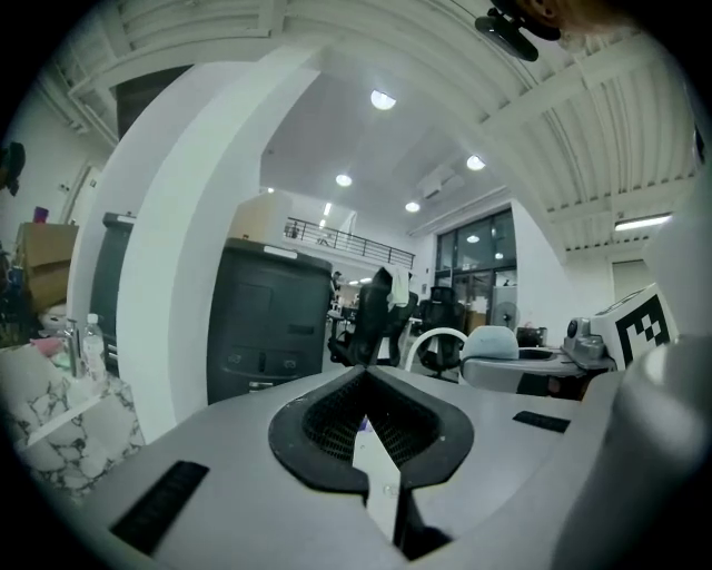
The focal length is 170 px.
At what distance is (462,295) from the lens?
18.352 ft

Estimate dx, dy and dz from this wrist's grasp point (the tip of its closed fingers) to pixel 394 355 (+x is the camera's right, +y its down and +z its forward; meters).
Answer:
(0.242, 0.519, 1.163)

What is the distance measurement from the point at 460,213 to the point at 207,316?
7.054m

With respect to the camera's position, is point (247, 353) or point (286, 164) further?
point (286, 164)

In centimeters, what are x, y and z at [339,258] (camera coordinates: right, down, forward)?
(-86.7, -94.4, 627.6)

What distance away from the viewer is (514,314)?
11.442ft

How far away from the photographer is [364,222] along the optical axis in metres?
6.731

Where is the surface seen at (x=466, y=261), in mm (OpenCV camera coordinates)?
(3793, -835, 5596)

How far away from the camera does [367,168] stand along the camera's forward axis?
4.717m

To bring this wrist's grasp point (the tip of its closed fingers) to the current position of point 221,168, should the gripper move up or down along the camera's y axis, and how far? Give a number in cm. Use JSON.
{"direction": "up", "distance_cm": 38.9}

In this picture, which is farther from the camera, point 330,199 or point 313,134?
point 330,199

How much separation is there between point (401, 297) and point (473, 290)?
5.442 metres

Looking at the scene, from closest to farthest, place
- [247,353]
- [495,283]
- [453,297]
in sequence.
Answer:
[247,353]
[453,297]
[495,283]

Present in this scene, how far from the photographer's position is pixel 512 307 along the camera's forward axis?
359.9 centimetres

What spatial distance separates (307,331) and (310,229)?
595.0 centimetres

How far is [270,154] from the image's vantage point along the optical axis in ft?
13.807

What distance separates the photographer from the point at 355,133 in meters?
3.565

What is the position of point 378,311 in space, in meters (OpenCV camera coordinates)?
(0.113, 0.195, 1.186)

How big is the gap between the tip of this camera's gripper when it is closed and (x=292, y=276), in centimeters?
66.6

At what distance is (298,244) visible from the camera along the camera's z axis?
5.740 meters

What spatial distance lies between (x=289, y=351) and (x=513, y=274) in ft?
18.859

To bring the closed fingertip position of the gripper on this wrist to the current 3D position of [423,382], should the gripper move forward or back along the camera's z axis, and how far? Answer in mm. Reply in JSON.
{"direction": "back", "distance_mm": 33}

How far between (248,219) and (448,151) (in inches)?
195.00

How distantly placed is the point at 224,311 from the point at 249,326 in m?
0.121

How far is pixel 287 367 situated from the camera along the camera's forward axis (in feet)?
2.143

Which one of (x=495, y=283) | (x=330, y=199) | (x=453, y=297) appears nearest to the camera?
(x=453, y=297)

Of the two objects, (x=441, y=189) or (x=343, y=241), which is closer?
(x=441, y=189)
